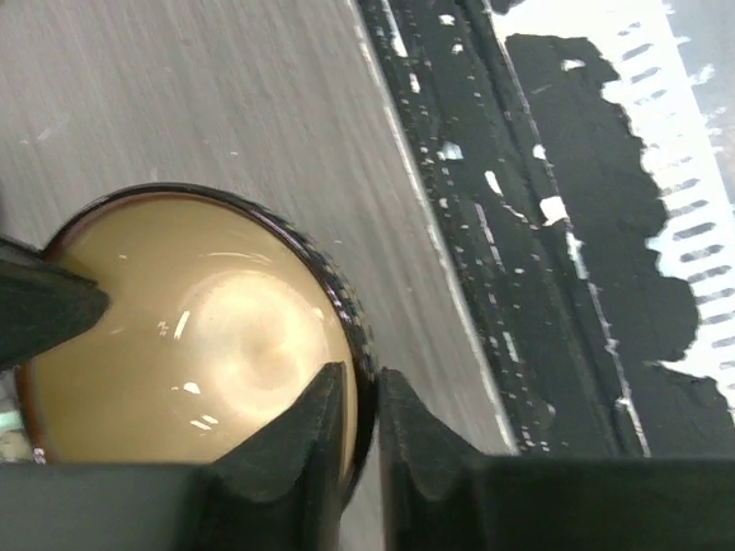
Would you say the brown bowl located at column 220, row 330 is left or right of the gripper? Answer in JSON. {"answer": "left"}
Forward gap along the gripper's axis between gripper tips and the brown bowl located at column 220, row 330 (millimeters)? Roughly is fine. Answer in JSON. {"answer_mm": 32}
